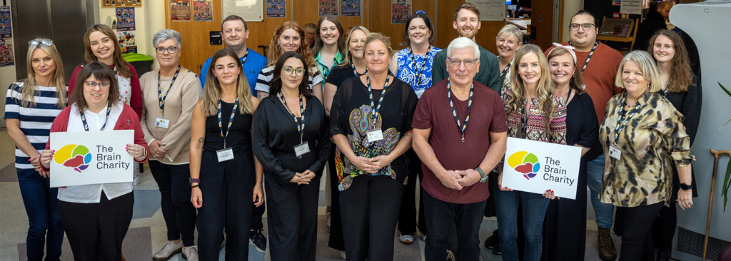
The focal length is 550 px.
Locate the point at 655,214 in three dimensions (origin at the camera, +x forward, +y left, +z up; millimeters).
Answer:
(3127, -1644, -475)

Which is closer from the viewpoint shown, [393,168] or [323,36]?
[393,168]

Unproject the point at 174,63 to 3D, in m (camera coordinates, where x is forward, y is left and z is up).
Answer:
(3.56, 1.23, 0.44)

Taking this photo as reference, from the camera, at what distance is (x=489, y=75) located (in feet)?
11.7

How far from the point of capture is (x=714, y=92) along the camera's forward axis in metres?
3.49

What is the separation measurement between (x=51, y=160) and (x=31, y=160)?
0.34 m

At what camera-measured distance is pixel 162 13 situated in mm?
8648

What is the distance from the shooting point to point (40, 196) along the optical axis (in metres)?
3.28

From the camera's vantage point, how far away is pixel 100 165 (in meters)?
2.96

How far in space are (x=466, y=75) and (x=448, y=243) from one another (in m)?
0.96

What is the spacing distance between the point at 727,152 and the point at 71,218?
12.6 ft

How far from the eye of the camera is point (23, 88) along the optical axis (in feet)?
10.4

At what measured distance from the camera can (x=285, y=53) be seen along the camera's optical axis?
319cm

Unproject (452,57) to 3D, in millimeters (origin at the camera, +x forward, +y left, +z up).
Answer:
(2893, -458, 384)

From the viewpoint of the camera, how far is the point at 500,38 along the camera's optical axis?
4.02 meters

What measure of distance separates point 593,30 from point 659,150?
44.2 inches

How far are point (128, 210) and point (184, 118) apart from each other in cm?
69

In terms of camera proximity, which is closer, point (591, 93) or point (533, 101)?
point (533, 101)

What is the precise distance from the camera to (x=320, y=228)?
14.5ft

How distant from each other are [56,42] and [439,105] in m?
7.20
